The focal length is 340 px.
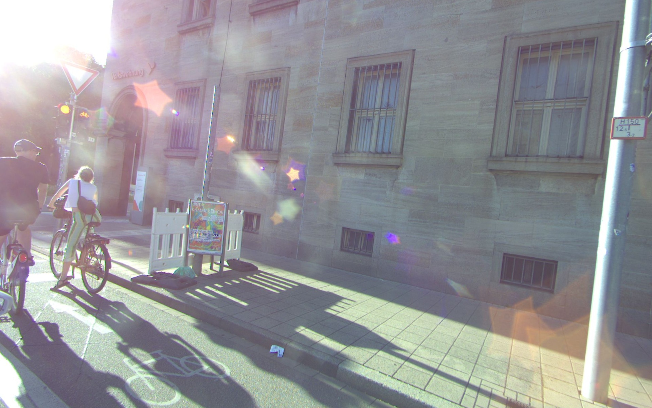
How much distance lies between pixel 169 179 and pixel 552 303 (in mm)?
10953

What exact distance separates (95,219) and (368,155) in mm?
5160

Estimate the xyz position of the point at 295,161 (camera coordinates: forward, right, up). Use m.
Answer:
(8.60, -0.82, 1.27)

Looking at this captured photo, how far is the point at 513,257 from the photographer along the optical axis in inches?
237

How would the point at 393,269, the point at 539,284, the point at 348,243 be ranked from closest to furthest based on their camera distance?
the point at 539,284, the point at 393,269, the point at 348,243

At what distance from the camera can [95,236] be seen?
187 inches

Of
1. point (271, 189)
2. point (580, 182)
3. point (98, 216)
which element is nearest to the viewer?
point (98, 216)

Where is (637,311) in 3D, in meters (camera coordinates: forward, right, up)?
(4.99, 4.62, -1.40)

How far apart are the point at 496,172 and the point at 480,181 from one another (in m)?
0.32

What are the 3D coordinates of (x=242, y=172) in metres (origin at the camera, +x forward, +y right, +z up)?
(9.54, -2.41, 1.12)

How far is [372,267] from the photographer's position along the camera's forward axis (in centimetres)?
731

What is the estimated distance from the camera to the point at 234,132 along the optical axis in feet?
32.0

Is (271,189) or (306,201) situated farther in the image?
(271,189)

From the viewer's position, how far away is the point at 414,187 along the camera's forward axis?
6.97 meters

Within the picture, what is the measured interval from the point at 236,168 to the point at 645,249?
8872 mm

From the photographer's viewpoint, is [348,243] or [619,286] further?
[348,243]

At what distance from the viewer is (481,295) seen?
6.16 m

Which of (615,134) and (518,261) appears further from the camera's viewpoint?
(518,261)

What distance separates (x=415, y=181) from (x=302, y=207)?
2.89 m

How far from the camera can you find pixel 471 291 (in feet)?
20.5

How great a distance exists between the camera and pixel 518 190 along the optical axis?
5.97 meters

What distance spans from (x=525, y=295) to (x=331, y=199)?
170 inches

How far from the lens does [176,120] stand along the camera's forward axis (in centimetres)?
1133
